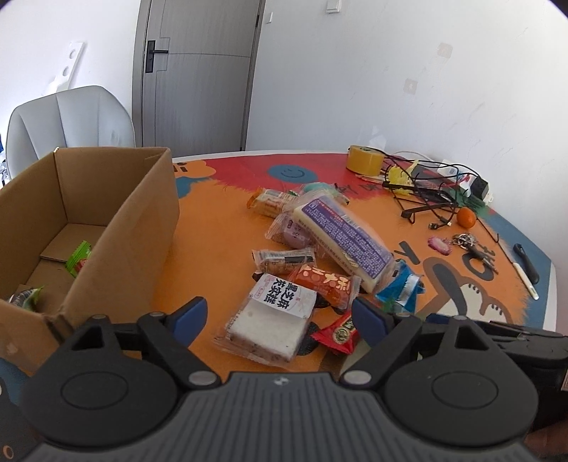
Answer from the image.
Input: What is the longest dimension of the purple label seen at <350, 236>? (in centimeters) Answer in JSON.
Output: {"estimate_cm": 10.2}
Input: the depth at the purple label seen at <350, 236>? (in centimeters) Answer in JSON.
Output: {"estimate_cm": 25.7}
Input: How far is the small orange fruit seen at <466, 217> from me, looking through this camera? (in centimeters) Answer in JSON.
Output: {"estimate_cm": 41.1}
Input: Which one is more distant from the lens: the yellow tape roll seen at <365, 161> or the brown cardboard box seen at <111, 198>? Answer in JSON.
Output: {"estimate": "yellow tape roll"}
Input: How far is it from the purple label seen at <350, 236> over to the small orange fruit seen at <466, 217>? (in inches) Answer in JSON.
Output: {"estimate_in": 12.8}
